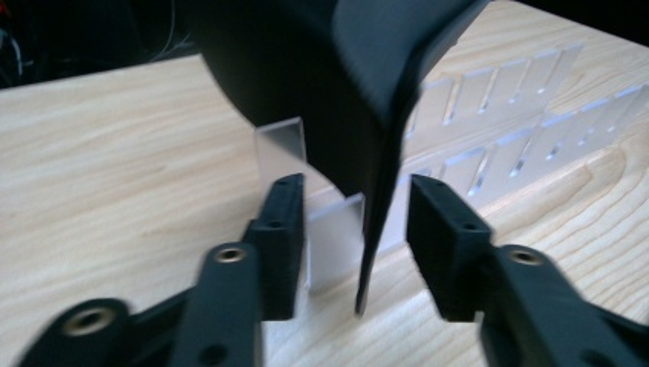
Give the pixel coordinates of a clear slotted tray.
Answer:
(496, 124)

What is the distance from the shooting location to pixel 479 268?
0.07 meters

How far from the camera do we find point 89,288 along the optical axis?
0.19 meters

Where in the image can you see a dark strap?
(322, 84)
